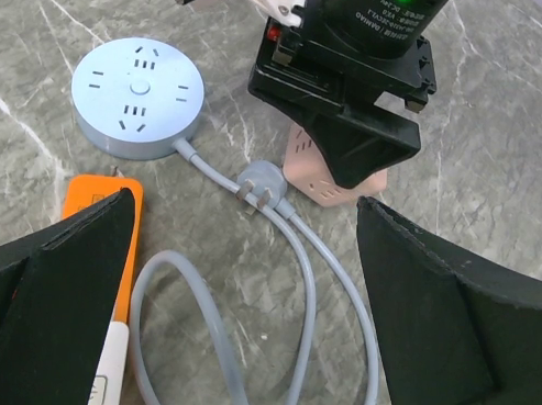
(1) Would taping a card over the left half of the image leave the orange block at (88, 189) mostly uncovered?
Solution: No
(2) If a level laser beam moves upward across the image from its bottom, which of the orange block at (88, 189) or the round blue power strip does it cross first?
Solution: The orange block
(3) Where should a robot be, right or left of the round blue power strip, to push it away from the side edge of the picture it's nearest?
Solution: Left
